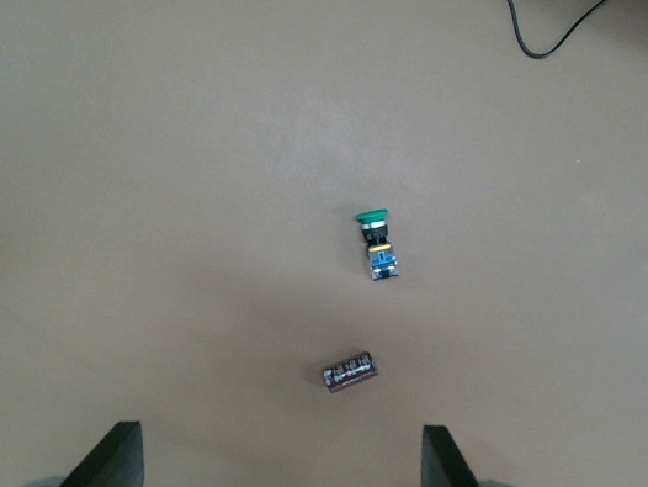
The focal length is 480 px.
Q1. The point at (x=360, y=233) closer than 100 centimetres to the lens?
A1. Yes

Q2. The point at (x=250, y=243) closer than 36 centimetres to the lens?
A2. No

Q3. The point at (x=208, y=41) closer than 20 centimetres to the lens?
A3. No

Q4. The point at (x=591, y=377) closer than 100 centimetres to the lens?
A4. Yes

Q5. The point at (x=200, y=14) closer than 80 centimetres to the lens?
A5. Yes

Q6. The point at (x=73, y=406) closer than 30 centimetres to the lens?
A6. No

